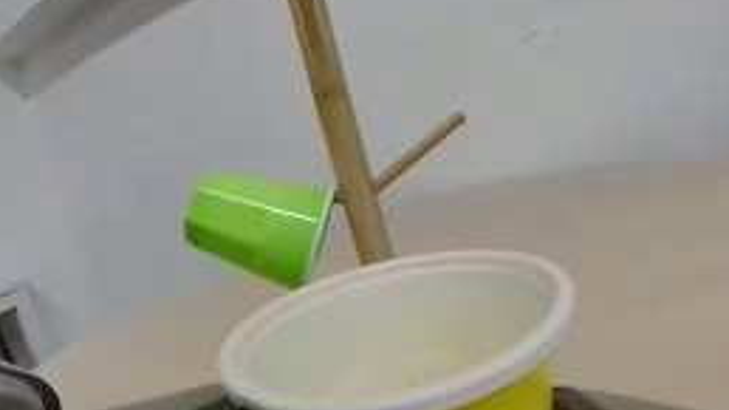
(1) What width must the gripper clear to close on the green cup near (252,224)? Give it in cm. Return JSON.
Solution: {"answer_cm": 4.8}
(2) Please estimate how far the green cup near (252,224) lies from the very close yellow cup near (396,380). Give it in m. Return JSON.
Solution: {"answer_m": 0.141}
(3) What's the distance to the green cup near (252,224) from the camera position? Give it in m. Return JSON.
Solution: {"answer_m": 0.221}
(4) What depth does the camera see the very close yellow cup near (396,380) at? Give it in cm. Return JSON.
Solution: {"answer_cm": 10.8}
